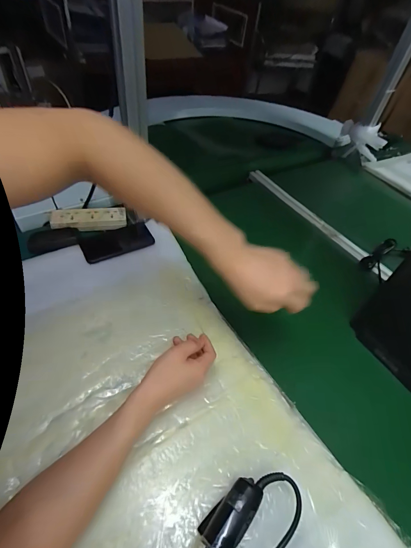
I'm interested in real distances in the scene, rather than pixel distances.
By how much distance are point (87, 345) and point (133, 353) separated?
8.2 cm

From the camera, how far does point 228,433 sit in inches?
17.54

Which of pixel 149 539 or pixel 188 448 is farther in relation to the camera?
pixel 188 448

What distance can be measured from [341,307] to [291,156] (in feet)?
2.319

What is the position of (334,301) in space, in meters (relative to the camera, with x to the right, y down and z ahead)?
(0.333, 0.070, 0.760)

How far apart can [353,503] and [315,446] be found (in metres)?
0.076

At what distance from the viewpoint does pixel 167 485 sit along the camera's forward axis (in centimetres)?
39.6

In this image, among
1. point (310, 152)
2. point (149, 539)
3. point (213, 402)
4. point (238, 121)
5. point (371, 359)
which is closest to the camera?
point (149, 539)

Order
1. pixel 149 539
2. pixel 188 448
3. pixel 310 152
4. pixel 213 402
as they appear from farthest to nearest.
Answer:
pixel 310 152
pixel 213 402
pixel 188 448
pixel 149 539

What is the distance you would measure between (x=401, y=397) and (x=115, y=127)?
2.491ft

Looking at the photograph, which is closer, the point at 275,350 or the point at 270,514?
the point at 270,514

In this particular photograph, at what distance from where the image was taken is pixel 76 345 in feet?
1.685

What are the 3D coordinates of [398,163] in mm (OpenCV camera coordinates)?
(756, -434, 1154)

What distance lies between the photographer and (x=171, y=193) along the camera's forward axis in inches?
13.78

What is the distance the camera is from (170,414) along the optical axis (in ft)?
1.494

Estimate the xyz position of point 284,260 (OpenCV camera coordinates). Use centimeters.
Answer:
(11.2, -1.9, 42.0)

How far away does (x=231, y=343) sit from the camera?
0.544 metres

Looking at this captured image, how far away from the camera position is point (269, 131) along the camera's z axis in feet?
4.235

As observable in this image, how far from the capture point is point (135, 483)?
393 millimetres

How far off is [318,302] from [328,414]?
0.272m

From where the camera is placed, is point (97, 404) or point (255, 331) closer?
point (97, 404)

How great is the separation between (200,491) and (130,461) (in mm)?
104

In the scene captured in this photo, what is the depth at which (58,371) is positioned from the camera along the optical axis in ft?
1.579
